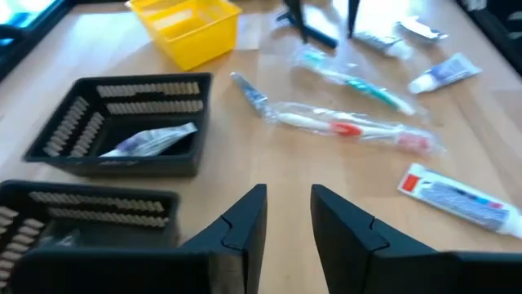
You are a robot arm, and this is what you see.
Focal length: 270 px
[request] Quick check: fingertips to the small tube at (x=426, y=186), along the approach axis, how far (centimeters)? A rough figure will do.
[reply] 12 cm.
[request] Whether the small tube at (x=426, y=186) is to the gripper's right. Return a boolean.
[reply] True
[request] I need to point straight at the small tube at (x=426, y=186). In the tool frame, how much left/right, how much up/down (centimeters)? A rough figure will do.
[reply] 14 cm to the right and 6 cm down.
